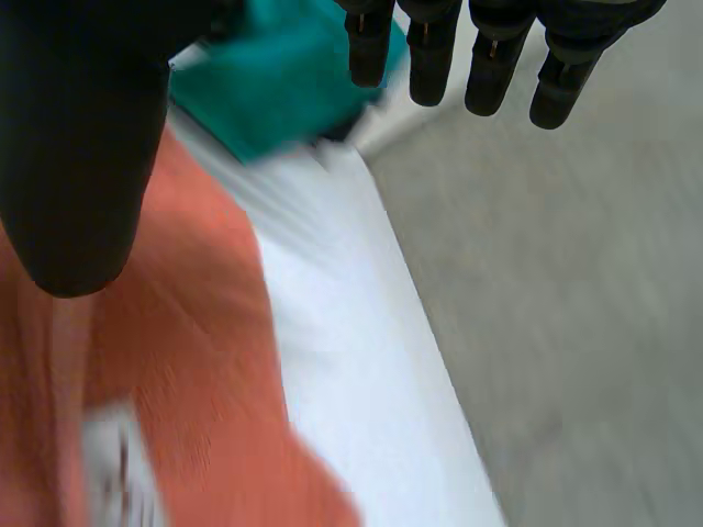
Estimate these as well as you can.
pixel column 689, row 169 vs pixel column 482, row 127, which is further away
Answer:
pixel column 482, row 127
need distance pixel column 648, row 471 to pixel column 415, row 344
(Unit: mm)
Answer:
307
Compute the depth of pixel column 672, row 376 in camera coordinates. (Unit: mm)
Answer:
525
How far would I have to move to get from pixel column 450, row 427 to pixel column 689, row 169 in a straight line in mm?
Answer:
484
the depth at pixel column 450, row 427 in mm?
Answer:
549
